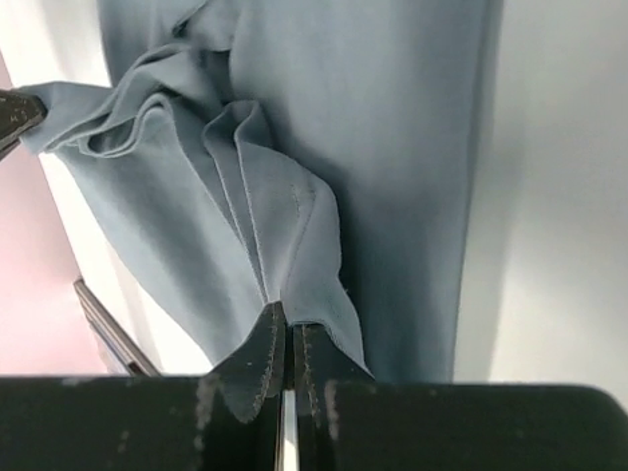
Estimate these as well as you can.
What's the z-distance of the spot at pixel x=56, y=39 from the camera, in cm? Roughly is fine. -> 43 cm
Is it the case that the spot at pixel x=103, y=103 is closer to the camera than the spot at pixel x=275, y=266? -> no
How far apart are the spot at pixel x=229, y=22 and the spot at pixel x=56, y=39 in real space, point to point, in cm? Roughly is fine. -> 28 cm
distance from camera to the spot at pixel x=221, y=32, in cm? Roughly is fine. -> 22 cm
